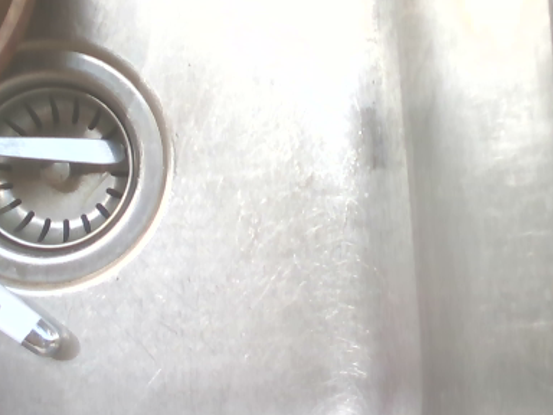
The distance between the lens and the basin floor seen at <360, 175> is 42 cm.
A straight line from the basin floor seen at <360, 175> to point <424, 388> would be 10 cm long.
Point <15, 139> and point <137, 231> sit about 8 cm from each other.
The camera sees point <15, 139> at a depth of 43 cm.
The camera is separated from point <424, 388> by 42 cm.
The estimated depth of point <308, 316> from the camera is 42 cm.
